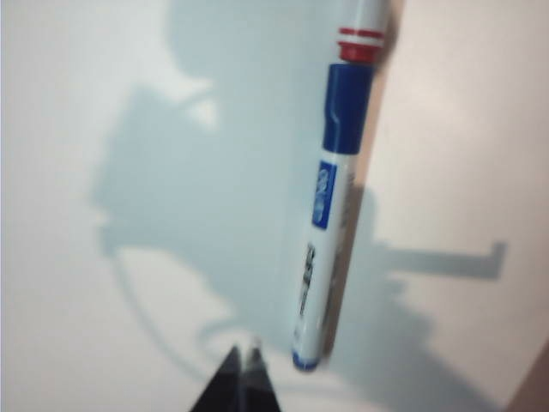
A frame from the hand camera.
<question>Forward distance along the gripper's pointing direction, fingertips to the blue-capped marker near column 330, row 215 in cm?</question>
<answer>7.1</answer>
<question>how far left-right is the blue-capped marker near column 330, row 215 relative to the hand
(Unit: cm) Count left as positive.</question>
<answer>-2.8</answer>
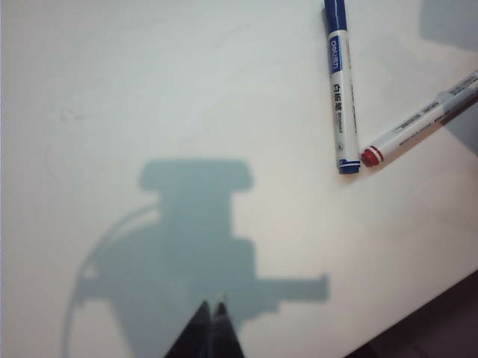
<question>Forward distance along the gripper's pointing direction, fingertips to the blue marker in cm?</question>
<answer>20.6</answer>
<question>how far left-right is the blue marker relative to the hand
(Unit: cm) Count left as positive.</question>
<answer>-8.2</answer>
